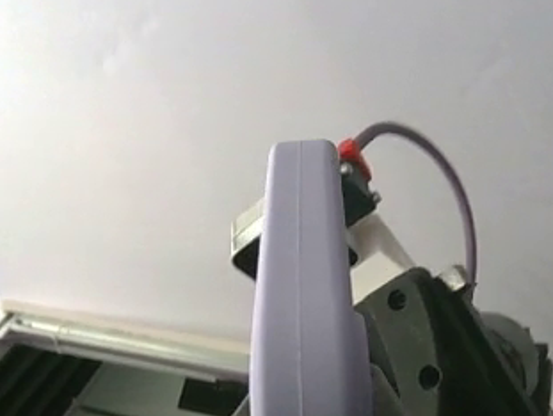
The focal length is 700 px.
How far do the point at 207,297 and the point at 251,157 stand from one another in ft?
0.737

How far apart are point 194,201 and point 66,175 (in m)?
0.171

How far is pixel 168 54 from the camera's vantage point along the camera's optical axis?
2.521 ft

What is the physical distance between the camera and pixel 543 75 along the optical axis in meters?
0.654

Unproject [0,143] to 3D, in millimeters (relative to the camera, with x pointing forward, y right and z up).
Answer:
(904, -340, 78)

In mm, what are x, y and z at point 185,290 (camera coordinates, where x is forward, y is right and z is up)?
(930, -119, -111)

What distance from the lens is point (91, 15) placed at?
0.774 metres

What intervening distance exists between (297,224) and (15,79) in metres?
0.822

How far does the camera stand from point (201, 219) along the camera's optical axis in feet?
2.831

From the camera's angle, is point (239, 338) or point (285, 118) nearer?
point (285, 118)

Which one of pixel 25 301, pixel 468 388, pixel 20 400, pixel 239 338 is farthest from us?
pixel 20 400

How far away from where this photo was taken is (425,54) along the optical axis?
0.680 metres

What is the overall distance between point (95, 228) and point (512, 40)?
56.1 centimetres

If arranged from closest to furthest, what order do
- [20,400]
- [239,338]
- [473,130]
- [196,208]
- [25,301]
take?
[473,130], [196,208], [239,338], [25,301], [20,400]

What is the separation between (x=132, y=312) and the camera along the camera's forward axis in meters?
0.979

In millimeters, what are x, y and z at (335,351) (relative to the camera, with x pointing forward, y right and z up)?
(79, 7, -17)

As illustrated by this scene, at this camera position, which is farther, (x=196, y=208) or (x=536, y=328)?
(x=196, y=208)

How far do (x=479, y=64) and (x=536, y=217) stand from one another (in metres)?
0.176

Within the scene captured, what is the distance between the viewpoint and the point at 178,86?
30.80 inches

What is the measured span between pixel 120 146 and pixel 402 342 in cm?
65.3

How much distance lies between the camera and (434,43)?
67.3 centimetres

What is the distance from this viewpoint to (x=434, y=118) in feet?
2.321

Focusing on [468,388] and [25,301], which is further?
[25,301]
